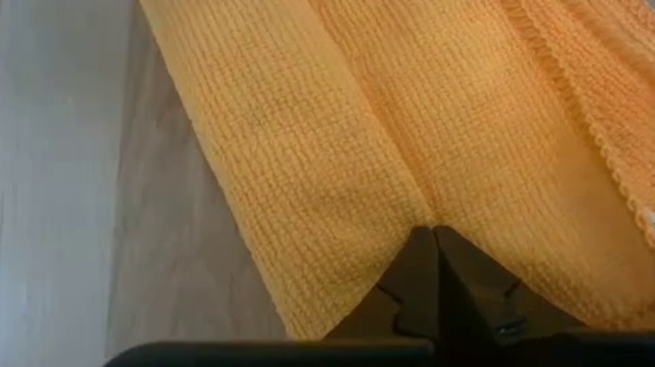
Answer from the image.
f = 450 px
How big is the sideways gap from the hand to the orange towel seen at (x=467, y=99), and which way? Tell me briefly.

10 millimeters right.

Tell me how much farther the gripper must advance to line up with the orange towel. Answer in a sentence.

That'd be 15 millimeters.

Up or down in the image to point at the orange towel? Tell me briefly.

Up, as the camera sees it.

